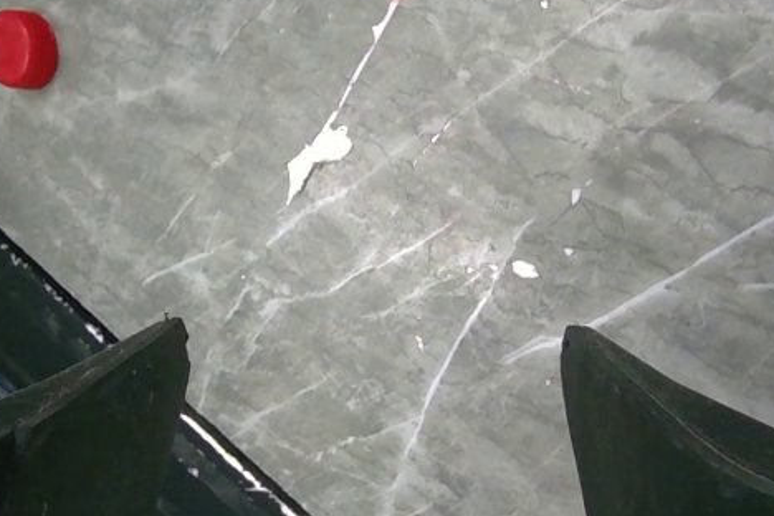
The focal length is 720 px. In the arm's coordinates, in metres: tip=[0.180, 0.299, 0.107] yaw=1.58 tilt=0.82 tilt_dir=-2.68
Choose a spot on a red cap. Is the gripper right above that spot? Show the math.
Red cap: at (17, 37)
Where the gripper would land: (507, 267)
Offset right in the picture ≈ -0.200 m
Offset up in the picture ≈ 0.084 m
Picture right, in the arm's axes = (cos(yaw), sin(yaw)) = (cos(1.58), sin(1.58)) = (-0.009, 1.000)
Picture up, in the arm's axes = (-sin(yaw), cos(yaw)) = (-1.000, -0.009)
Move = offset right × picture right + offset up × picture up = -0.200 × (-0.009, 1.000) + 0.084 × (-1.000, -0.009) = (-0.082, -0.201) m
New position = tip + move = (0.180, 0.299) + (-0.082, -0.201) = (0.098, 0.098) m
Length of the move = √((-0.082)² + (-0.201)²) = 0.217 m
Lined up (within 0.02 m)? 0.217 ≥ 0.02, so no
